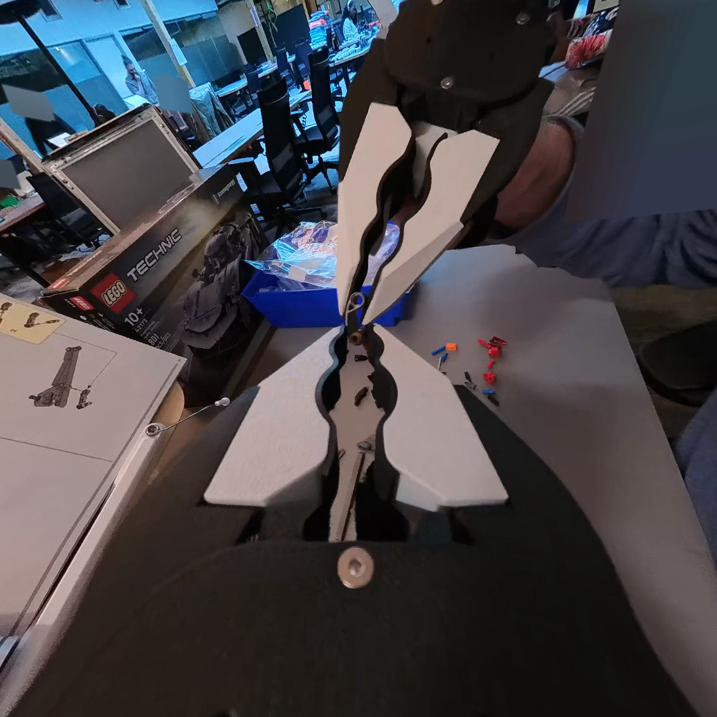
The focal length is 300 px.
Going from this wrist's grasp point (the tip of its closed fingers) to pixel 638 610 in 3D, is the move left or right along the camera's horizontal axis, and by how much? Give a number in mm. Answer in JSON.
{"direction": "right", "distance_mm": 230}

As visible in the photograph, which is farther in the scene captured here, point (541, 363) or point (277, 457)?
point (541, 363)

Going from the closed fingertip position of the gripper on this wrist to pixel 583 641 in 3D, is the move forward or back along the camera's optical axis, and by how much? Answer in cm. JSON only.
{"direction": "back", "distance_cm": 11.0}

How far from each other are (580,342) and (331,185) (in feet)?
10.653

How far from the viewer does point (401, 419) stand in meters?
0.082

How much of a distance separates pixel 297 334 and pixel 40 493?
421 millimetres

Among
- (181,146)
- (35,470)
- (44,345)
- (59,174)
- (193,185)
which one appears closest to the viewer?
(35,470)

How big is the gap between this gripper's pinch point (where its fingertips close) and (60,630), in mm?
285

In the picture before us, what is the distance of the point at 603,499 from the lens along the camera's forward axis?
11.76 inches

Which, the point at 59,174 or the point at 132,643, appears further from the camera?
the point at 59,174

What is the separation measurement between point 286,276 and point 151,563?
0.524 m

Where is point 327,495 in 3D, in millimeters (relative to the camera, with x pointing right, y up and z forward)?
(-8, -35, 76)

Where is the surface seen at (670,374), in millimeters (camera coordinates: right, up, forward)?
(361, -18, 348)

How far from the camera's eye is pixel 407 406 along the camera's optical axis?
0.087 metres

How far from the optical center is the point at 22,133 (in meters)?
4.656

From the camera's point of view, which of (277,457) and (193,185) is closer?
(277,457)

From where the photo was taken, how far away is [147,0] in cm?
498.4

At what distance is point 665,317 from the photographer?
1.225 metres

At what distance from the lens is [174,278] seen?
0.464 metres

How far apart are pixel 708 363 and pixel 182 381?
692mm

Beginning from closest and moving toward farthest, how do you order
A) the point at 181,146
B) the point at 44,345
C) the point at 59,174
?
the point at 44,345 < the point at 59,174 < the point at 181,146

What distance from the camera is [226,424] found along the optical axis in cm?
8.1

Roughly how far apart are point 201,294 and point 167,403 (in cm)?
25.4

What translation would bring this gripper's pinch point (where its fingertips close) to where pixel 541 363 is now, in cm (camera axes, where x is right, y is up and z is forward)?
(25.1, -2.2, 26.1)

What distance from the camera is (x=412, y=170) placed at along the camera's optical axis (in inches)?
6.66

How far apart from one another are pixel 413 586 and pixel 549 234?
1.037ft

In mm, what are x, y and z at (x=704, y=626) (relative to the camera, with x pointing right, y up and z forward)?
(267, -207, 232)
